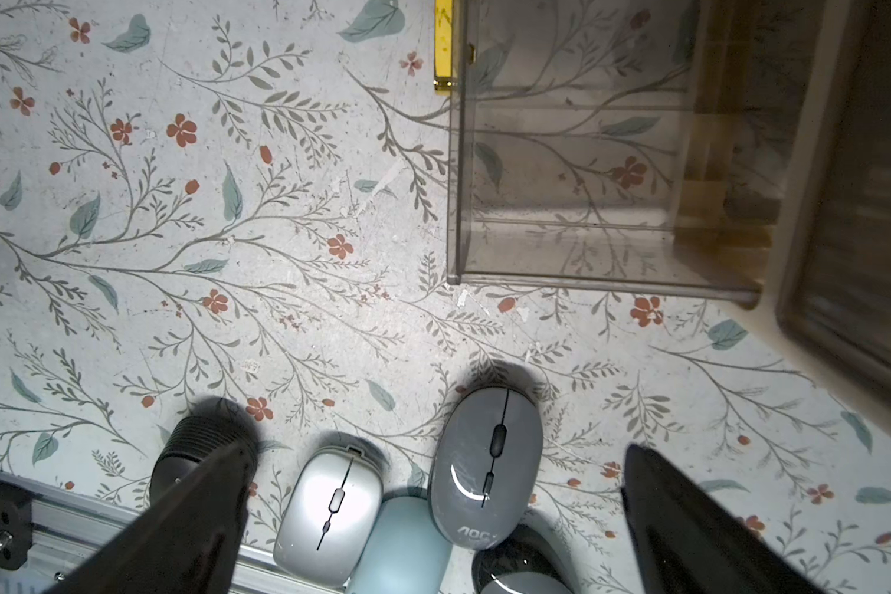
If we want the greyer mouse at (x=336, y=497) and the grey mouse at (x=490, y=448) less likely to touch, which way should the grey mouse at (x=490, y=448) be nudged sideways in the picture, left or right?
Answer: Right
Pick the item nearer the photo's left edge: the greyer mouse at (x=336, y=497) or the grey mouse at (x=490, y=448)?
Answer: The greyer mouse
